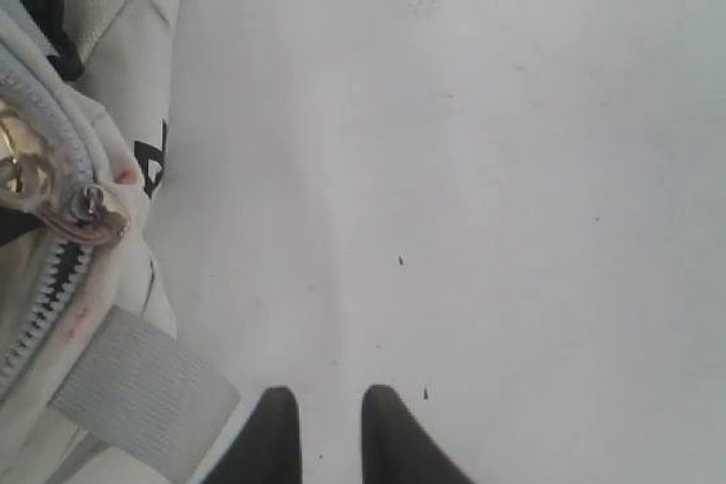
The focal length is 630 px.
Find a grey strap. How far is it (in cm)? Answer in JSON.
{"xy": [137, 390], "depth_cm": 20.2}
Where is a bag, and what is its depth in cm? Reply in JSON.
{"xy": [43, 355], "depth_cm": 19.3}
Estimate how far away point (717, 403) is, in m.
0.244
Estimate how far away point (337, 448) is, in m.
0.270
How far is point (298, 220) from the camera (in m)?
0.267
